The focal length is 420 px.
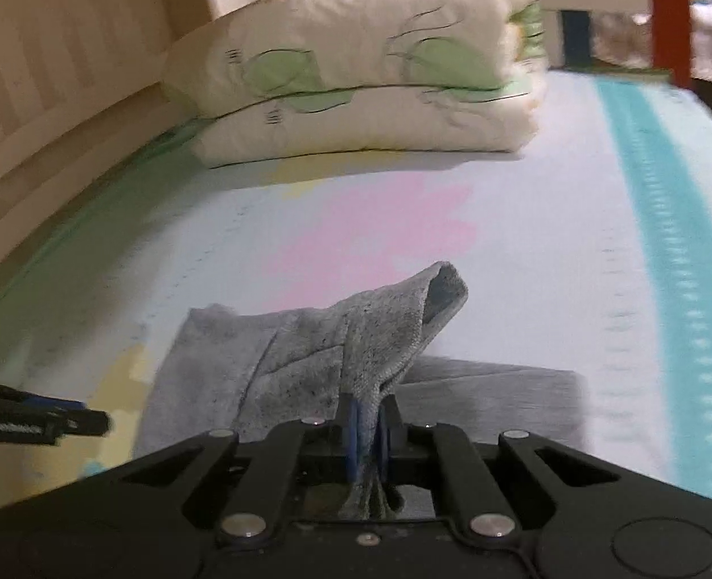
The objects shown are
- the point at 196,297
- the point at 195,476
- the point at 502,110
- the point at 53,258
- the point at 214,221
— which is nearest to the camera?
the point at 195,476

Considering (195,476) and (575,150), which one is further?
(575,150)

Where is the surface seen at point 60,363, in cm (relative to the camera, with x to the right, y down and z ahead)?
(-37.0, 8.7, 42.9)

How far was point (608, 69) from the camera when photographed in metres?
0.789

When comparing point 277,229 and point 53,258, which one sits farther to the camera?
point 53,258

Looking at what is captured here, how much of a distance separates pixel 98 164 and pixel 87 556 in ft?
3.469

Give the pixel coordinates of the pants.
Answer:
(388, 337)

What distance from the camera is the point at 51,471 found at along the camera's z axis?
30.3 centimetres

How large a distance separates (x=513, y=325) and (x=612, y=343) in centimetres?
8.5

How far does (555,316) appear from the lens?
0.324m

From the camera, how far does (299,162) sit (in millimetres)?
703

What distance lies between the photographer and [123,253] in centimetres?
60.7

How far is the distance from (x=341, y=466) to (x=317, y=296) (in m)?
0.331

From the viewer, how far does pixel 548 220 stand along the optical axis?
427 millimetres

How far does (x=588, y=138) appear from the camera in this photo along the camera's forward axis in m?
0.562

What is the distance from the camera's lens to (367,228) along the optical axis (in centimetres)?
49.3

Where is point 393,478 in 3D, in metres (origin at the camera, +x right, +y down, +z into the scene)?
(0.008, 0.043, 0.090)

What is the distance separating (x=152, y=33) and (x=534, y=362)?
1.317 m
